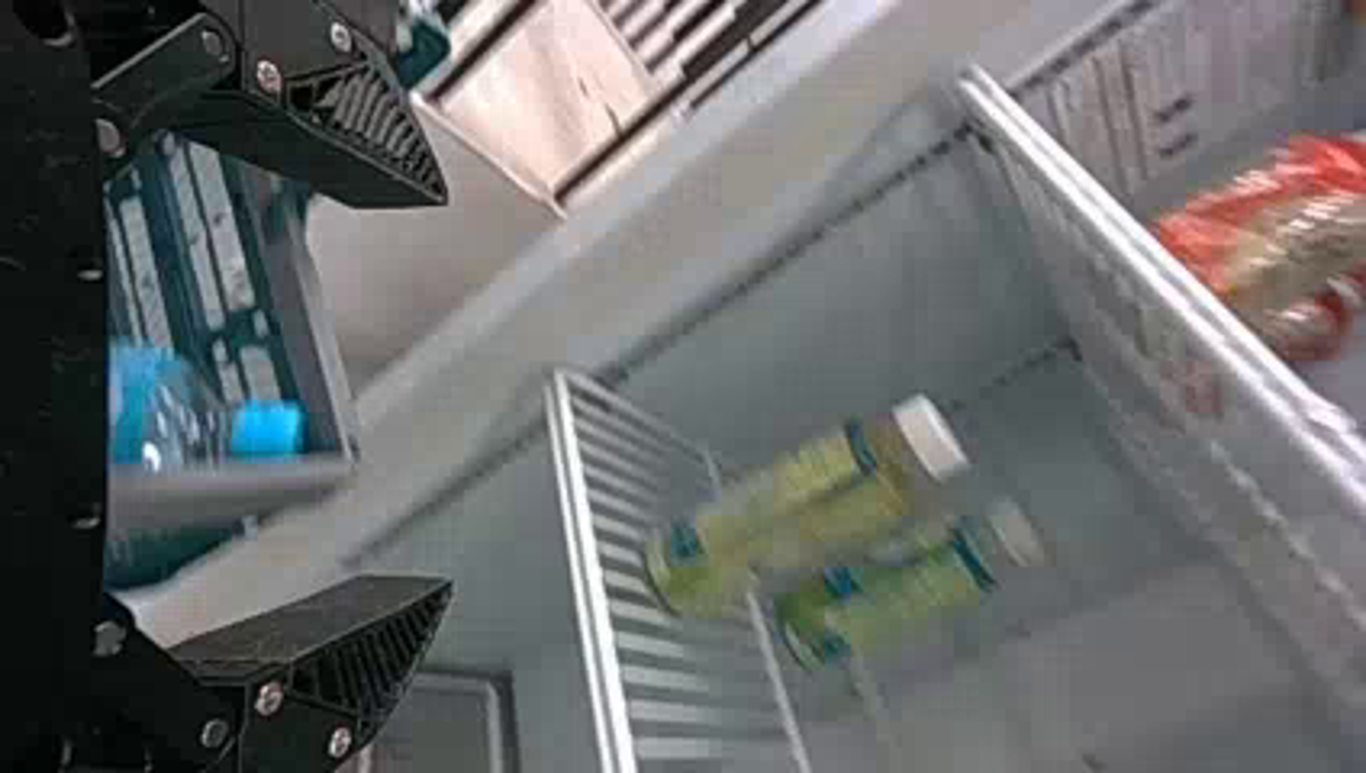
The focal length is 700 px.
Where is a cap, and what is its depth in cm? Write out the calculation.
Position in the image: (923, 423)
Edge pixels: (909, 399), (951, 475)
Apparent size = sqrt((951 - 909)**2 + (475 - 399)**2) = 87 px
Physical size ~ 4.2 cm
Distance = focal length * physical size / apparent size = 700 * 4.2 / 87 = 33.8 cm
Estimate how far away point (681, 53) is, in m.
3.26
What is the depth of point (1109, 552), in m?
0.53
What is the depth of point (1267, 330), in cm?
38.5
